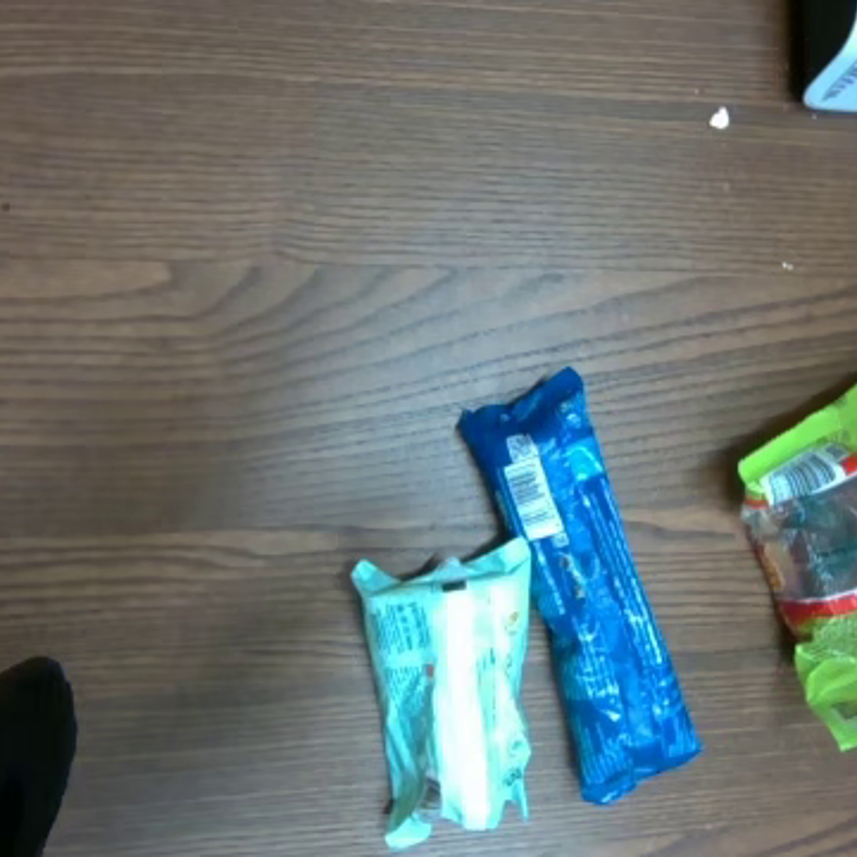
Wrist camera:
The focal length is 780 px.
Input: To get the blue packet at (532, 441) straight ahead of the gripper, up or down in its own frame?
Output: Shift down.
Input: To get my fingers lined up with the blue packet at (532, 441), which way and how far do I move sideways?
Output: Roughly 2.9 cm to the right.
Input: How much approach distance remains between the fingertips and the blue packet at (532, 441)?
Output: The blue packet at (532, 441): 24.4 cm.
